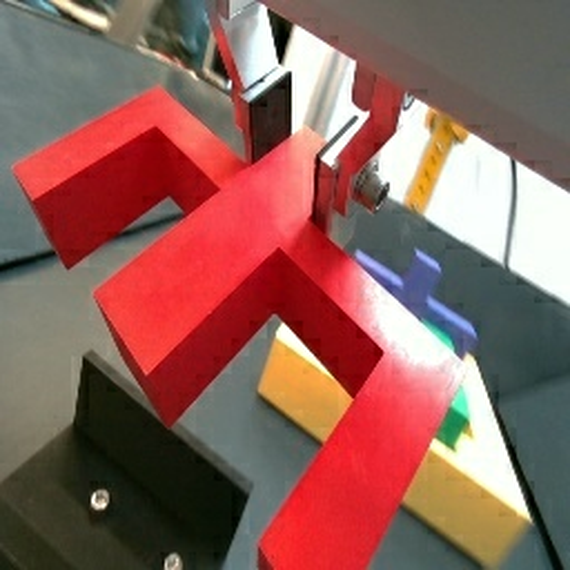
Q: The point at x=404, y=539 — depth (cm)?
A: 28.2 cm.
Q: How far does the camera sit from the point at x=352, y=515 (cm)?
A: 8.0 cm.
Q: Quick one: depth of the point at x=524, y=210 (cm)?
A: 71.5 cm.
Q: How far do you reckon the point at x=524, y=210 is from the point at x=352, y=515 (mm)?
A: 819 mm.
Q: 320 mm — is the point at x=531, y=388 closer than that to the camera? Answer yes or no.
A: No.
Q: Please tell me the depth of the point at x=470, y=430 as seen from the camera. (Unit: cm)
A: 33.6 cm.
